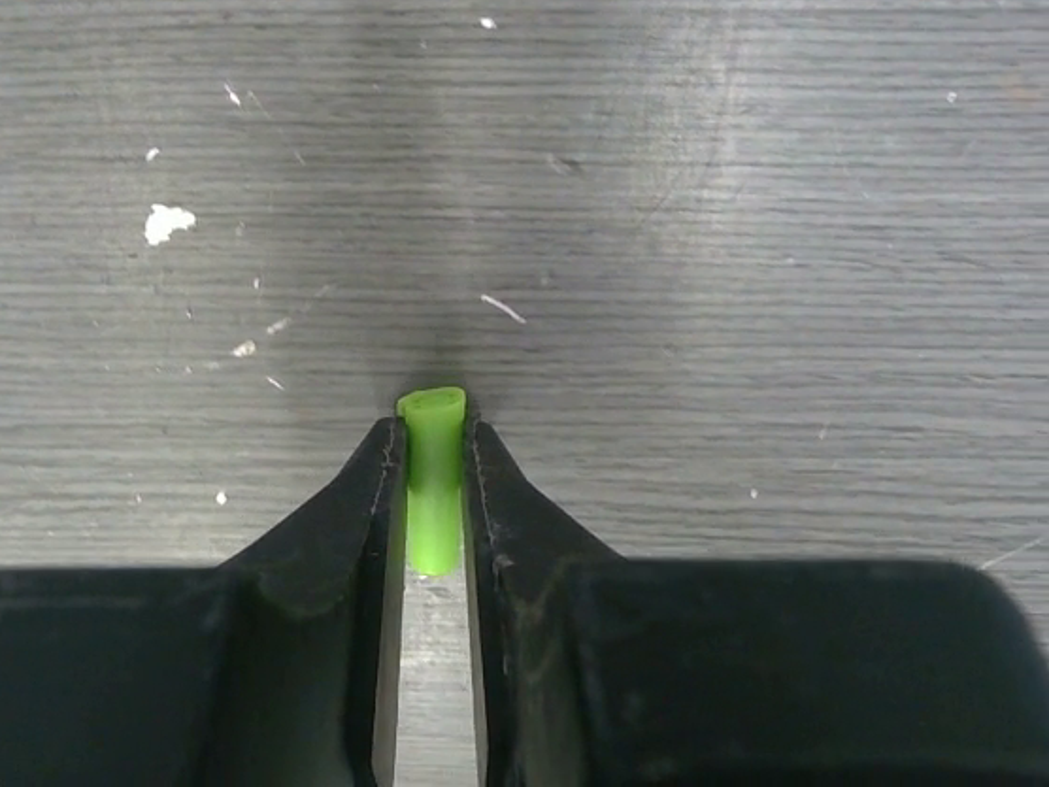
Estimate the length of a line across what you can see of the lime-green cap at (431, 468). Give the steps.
Actual size ≈ 3.9 cm
Edge pixels: (431, 389), (431, 574)
Apparent size = 574 - 389 = 185 px
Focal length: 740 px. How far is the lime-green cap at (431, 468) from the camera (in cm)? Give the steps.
Distance = focal length · actual size / apparent size = 740 · 3.9 / 185 = 15.6 cm
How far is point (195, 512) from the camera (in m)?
0.166
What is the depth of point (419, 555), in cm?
15.2
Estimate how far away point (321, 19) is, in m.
0.121
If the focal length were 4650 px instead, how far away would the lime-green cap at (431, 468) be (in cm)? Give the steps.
Distance = focal length · actual size / apparent size = 4650 · 3.9 / 185 = 98.0 cm
